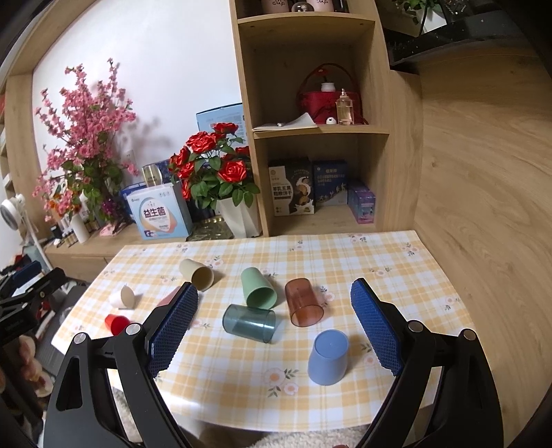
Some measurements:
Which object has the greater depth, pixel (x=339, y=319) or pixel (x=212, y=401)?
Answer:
Pixel (x=339, y=319)
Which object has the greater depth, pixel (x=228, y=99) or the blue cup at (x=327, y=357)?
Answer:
Pixel (x=228, y=99)
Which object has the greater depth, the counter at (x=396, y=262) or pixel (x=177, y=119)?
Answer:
Pixel (x=177, y=119)
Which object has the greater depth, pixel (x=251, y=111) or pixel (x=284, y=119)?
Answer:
Pixel (x=284, y=119)
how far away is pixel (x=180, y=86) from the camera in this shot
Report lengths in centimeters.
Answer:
79.6 cm
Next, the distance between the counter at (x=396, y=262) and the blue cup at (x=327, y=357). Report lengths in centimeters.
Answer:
40.8 cm
